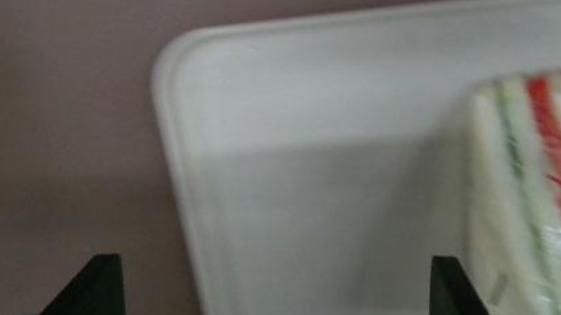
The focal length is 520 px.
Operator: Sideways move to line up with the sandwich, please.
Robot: 11.8 cm to the right.
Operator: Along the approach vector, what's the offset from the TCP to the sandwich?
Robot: 7.1 cm.
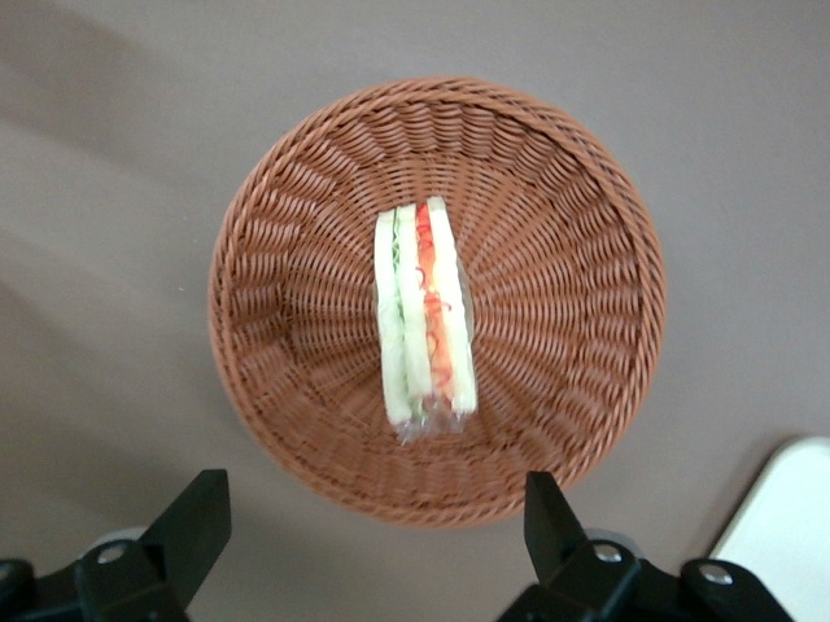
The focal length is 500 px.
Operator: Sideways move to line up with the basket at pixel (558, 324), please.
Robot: 11.4 cm to the right.
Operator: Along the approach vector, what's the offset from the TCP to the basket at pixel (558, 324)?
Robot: 20.3 cm.
